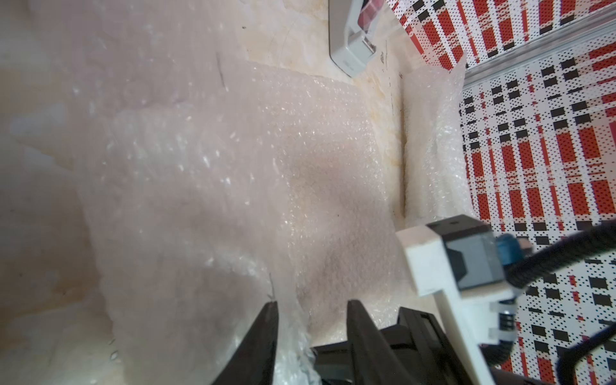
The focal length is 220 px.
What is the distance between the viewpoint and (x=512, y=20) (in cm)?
52.0

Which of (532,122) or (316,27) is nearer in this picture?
(316,27)

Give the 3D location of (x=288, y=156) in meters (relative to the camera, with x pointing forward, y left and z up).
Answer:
(0.208, 0.022, 0.031)

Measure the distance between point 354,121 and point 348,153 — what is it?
5.0 cm

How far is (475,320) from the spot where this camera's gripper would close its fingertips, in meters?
0.091

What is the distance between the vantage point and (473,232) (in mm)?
114

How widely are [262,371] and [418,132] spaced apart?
39.1cm

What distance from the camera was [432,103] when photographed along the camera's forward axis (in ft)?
1.219

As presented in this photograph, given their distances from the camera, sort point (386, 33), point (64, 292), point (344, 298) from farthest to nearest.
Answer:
point (386, 33) → point (344, 298) → point (64, 292)

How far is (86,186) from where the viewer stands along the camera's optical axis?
0.112 meters

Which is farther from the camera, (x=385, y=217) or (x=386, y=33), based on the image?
(x=386, y=33)

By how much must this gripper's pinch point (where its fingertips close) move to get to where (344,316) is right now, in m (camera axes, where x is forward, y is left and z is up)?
(0.140, -0.036, -0.077)

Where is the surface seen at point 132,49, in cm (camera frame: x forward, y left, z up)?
(13.3, 11.0, 8.1)

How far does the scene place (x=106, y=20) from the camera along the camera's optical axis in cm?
12.6

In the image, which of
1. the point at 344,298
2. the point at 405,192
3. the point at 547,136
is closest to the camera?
the point at 344,298

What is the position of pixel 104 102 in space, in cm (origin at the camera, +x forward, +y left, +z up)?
(12.1, 11.6, 4.6)

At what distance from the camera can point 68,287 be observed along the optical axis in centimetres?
10.4

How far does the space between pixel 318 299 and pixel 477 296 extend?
0.138 meters

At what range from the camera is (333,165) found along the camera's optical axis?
0.254m

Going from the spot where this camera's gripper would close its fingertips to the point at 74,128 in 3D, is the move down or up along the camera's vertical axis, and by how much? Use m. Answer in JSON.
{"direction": "up", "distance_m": 0.080}

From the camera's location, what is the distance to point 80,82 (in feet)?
0.377

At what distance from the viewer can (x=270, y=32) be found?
0.212 metres

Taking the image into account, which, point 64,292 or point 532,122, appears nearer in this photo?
point 64,292

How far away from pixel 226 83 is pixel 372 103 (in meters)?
0.241

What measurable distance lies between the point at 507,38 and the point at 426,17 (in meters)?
0.234

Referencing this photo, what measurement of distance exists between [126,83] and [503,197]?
77.4cm

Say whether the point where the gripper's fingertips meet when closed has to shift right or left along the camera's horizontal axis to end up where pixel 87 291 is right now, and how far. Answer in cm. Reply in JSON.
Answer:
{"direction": "left", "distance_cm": 11.3}
